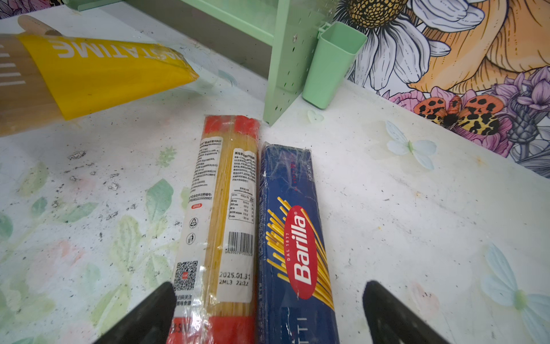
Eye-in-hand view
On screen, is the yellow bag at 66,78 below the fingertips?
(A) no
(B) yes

A

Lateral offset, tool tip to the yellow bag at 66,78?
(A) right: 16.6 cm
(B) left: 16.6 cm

B

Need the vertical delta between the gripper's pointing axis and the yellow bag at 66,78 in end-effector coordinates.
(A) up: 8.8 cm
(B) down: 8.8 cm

A

